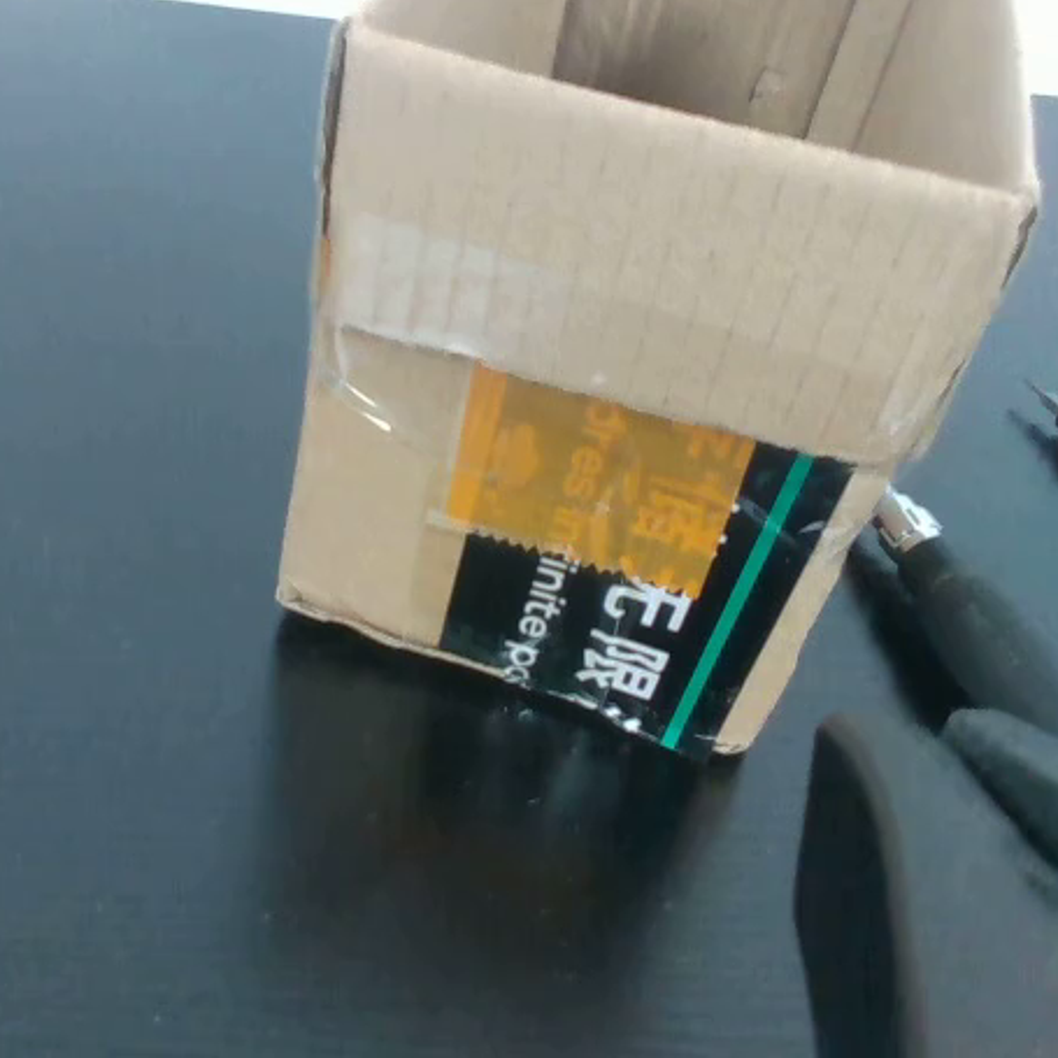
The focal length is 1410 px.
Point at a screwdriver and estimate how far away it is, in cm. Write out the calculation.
Location: (991, 652)
Endpoints: (956, 681), (1021, 622)
Span in pixels = √((1021 - 956)² + (681 - 622)²) = 88 px
True span ≈ 1.8 cm
Distance from the camera = focal length · true span / span in pixels = 1410 · 1.8 / 88 = 28.8 cm
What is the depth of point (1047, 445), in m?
0.39
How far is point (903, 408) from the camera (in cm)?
22.4
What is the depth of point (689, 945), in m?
0.25
